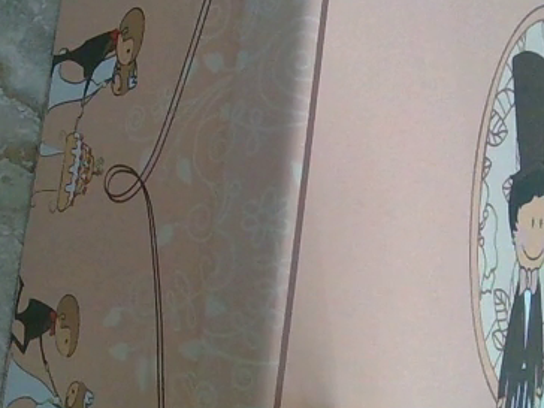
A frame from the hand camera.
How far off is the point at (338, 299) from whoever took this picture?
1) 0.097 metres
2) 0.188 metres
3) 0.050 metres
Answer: 1
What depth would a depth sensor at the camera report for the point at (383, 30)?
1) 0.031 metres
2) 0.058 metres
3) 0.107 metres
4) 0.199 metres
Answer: 3
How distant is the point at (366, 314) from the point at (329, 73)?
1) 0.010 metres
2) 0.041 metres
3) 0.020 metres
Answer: 2
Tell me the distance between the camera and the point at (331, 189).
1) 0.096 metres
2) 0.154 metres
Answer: 1
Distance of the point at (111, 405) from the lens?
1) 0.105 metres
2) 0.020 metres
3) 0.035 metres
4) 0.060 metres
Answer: 1
